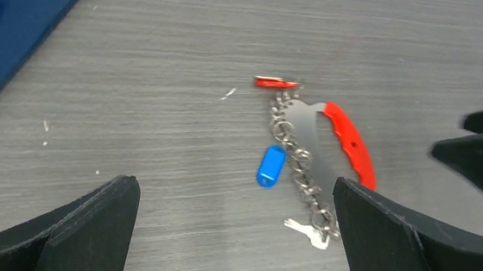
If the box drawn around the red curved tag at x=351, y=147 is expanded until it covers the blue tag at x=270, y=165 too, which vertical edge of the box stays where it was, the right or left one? right
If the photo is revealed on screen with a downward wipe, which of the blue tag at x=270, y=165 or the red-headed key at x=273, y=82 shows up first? the red-headed key
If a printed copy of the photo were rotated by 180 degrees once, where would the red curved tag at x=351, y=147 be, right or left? left
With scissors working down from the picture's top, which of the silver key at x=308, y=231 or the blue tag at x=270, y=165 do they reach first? the blue tag
